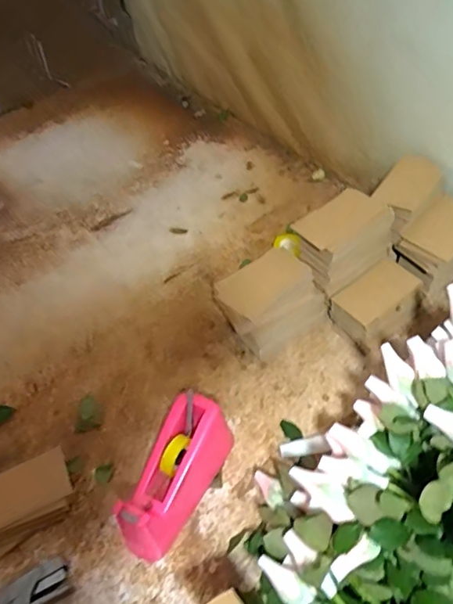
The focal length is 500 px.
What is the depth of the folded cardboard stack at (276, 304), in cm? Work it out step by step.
Endpoints: (229, 324), (311, 270)
Physical span ~ 16.2 cm
Span in pixels = sqrt((311 - 229)**2 + (324 - 270)**2) = 98 px
Depth = focal length * physical span / span in pixels = 500 * 16.2 / 98 = 82.7 cm
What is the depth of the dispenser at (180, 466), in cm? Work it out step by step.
Endpoints: (216, 402), (130, 551)
Physical span ~ 23.6 cm
Span in pixels = sqrt((216 - 130)**2 + (551 - 402)**2) = 172 px
Depth = focal length * physical span / span in pixels = 500 * 23.6 / 172 = 68.6 cm
